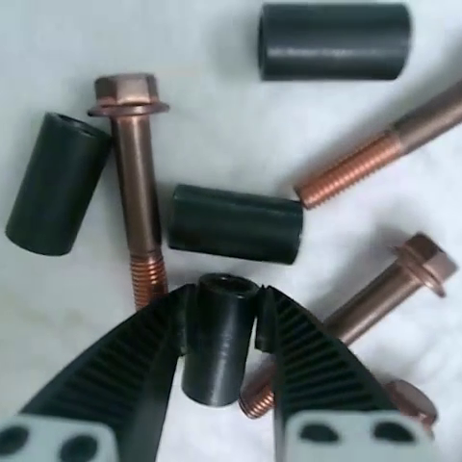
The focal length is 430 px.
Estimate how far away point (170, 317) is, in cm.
11.0
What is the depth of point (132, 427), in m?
0.081
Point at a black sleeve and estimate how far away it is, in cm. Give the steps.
Position in the image: (216, 350)
Edges: (203, 404), (230, 275)
Size in pixels = √((230 - 203)² + (404 - 275)²) = 132 px
Physical size ≈ 3.6 cm
Distance from the camera = focal length · physical size / size in pixels = 430 · 3.6 / 132 = 11.7 cm
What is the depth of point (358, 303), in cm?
11.7
